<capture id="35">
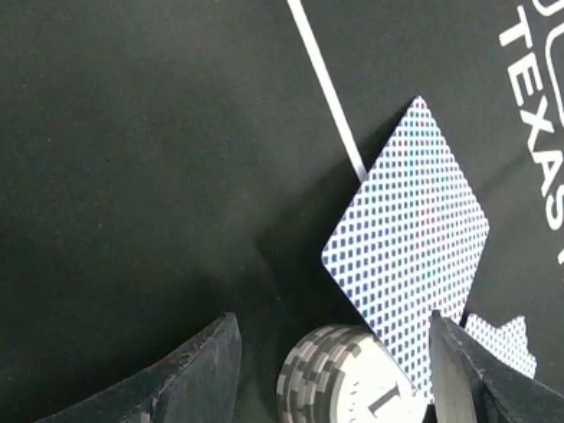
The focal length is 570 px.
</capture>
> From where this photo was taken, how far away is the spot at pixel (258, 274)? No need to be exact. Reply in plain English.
The camera is separated from the spot at pixel (258, 274) by 161 mm.
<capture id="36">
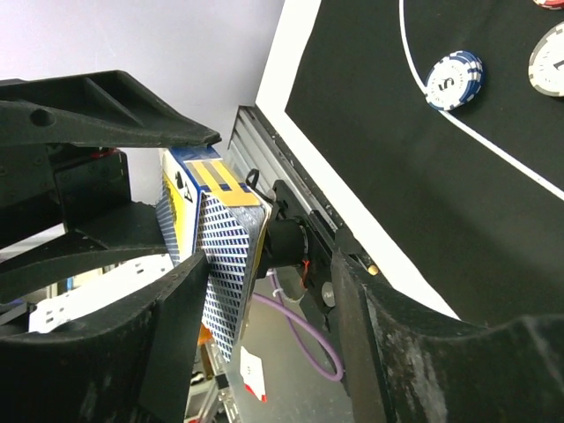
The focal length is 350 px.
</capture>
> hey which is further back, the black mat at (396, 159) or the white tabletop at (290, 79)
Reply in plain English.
In this photo, of the black mat at (396, 159) and the white tabletop at (290, 79), the more distant one is the white tabletop.
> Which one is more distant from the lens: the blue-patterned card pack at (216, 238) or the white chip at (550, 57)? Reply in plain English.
For the blue-patterned card pack at (216, 238) versus the white chip at (550, 57), the deeper object is the white chip.
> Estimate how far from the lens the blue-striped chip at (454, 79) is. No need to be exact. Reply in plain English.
The blue-striped chip at (454, 79) is at a depth of 260 mm.
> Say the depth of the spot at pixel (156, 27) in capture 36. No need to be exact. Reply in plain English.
The distance from the camera to the spot at pixel (156, 27) in capture 36 is 487 mm.
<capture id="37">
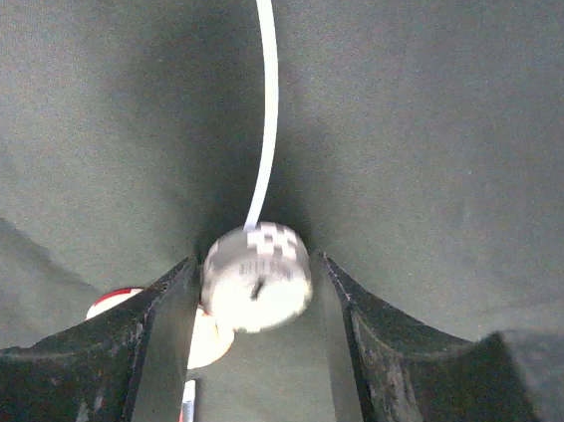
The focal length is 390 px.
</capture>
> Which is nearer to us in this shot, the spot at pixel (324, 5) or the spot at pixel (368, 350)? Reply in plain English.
Comparing how far the spot at pixel (324, 5) and the spot at pixel (368, 350) are from the camera, the nearer is the spot at pixel (368, 350).
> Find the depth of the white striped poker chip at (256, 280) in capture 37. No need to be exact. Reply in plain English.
From the lens, the white striped poker chip at (256, 280) in capture 37 is about 134 mm away.
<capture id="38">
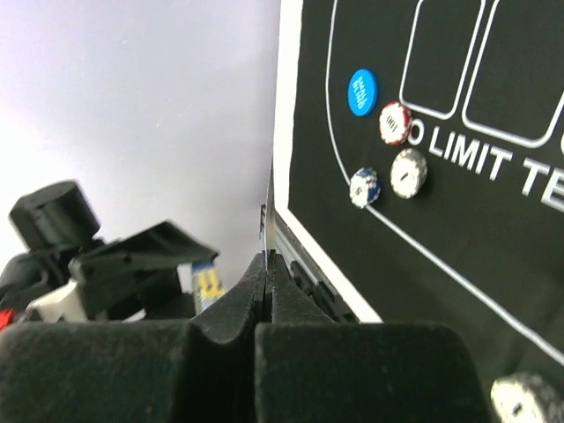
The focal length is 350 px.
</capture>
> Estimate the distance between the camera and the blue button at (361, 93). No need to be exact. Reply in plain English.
The distance between the lens and the blue button at (361, 93) is 388 mm.
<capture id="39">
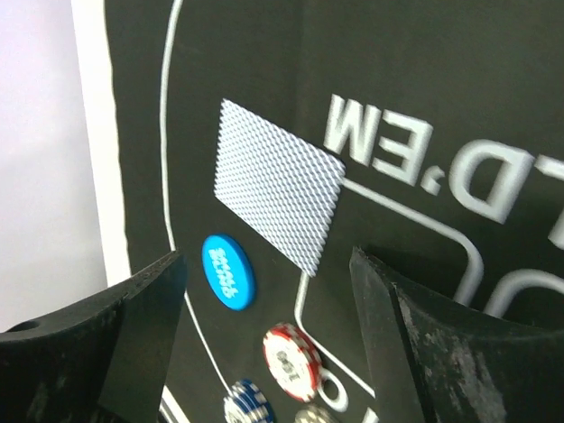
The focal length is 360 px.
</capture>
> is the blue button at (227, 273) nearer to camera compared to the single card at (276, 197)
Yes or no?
No.
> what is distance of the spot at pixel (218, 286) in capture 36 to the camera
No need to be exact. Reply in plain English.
Measured from the camera, the spot at pixel (218, 286) in capture 36 is 141 mm away.
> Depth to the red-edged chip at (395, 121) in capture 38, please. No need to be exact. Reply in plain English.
The red-edged chip at (395, 121) in capture 38 sits 336 mm from the camera.
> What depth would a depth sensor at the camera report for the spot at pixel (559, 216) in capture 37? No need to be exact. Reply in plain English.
The spot at pixel (559, 216) in capture 37 is at a depth of 175 mm.
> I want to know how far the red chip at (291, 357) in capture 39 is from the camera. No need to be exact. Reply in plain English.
The estimated depth of the red chip at (291, 357) in capture 39 from the camera is 188 mm.
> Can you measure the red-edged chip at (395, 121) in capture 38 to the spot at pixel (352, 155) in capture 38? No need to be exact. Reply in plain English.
Straight-line distance, the red-edged chip at (395, 121) in capture 38 to the spot at pixel (352, 155) in capture 38: 101 mm.
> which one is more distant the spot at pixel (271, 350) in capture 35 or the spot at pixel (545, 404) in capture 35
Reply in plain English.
Looking at the spot at pixel (271, 350) in capture 35 and the spot at pixel (545, 404) in capture 35, the one further back is the spot at pixel (271, 350) in capture 35.
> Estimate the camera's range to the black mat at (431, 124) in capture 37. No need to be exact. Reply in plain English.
Looking through the camera, the black mat at (431, 124) in capture 37 is about 142 mm away.
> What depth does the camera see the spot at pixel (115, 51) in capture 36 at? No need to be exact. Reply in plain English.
Seen from the camera, the spot at pixel (115, 51) in capture 36 lies at a depth of 487 mm.
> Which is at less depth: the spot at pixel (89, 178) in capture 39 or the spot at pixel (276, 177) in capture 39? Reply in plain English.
Between the spot at pixel (89, 178) in capture 39 and the spot at pixel (276, 177) in capture 39, the one more in the foreground is the spot at pixel (276, 177) in capture 39.
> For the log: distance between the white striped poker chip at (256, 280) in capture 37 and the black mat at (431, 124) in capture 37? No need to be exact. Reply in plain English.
The Euclidean distance from the white striped poker chip at (256, 280) in capture 37 to the black mat at (431, 124) in capture 37 measures 83 mm.
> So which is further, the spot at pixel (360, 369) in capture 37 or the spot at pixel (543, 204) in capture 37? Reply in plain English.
Seen from the camera, of the spot at pixel (360, 369) in capture 37 and the spot at pixel (543, 204) in capture 37 the further one is the spot at pixel (543, 204) in capture 37.
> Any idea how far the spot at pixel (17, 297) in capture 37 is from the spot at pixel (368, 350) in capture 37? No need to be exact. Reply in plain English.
Going straight from the spot at pixel (17, 297) in capture 37 to the spot at pixel (368, 350) in capture 37 covers 137 mm.
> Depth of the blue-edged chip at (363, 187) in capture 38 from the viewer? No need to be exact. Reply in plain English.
The distance between the camera and the blue-edged chip at (363, 187) in capture 38 comes out to 391 mm.
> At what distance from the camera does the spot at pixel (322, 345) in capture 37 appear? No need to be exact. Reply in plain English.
From where the picture was taken, the spot at pixel (322, 345) in capture 37 is about 189 mm away.
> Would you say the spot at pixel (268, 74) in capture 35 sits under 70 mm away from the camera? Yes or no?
No.
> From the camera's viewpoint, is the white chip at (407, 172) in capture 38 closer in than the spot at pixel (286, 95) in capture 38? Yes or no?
Yes.
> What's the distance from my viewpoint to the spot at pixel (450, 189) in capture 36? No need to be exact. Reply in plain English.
Looking through the camera, the spot at pixel (450, 189) in capture 36 is about 287 mm away.
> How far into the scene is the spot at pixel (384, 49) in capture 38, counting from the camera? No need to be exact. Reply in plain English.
The depth of the spot at pixel (384, 49) in capture 38 is 351 mm.
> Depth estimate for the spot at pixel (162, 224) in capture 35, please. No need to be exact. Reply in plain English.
In camera coordinates, the spot at pixel (162, 224) in capture 35 has a depth of 146 mm.
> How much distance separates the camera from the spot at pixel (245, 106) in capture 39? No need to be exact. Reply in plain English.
The range from the camera to the spot at pixel (245, 106) in capture 39 is 180 mm.
